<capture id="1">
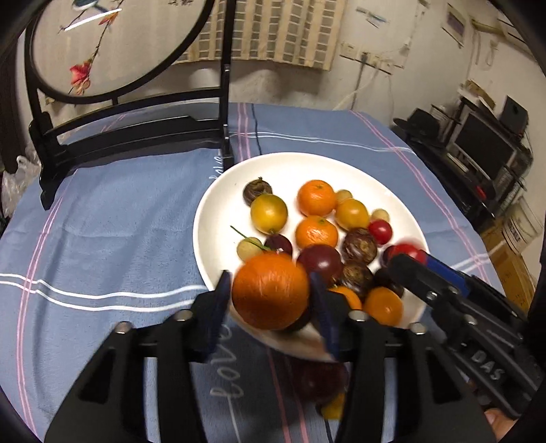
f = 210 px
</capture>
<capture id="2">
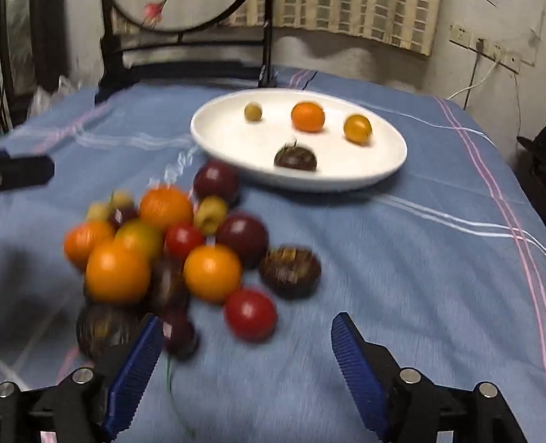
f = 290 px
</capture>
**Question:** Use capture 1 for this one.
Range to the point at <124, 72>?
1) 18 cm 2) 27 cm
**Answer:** 1

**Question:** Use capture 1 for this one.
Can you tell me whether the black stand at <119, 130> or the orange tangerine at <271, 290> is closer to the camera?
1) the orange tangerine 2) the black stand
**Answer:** 1

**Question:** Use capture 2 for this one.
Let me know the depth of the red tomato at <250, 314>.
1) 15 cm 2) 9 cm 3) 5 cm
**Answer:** 1

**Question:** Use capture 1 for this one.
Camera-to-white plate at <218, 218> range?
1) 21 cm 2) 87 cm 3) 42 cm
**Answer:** 1

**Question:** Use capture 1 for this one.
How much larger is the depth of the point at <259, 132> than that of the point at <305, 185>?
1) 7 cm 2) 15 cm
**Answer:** 2

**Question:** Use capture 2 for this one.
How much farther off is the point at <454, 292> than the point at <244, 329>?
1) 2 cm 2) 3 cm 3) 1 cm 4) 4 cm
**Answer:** 4

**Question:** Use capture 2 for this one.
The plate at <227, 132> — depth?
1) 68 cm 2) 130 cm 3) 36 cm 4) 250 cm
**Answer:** 3

